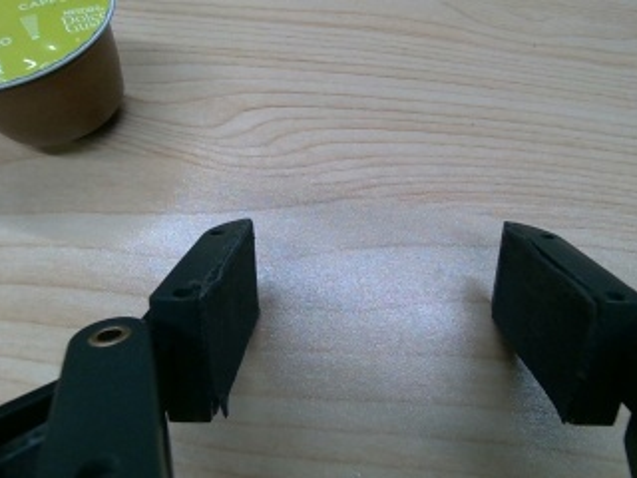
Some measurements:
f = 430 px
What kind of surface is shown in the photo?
A light wood-grain surface
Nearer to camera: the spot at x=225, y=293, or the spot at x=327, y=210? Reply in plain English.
The spot at x=225, y=293 is closest.
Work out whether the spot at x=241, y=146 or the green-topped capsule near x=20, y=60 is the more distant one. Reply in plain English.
The more distant is the spot at x=241, y=146.
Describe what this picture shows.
The two black fingers of an open gripper are above a pale wood-grain surface, with a brown coffee capsule with a green lid partly in view at the top left.
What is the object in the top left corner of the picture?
A coffee capsule
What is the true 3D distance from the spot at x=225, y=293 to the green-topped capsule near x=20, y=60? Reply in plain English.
Roughly 7.6 centimetres.
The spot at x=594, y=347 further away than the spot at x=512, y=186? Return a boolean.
False
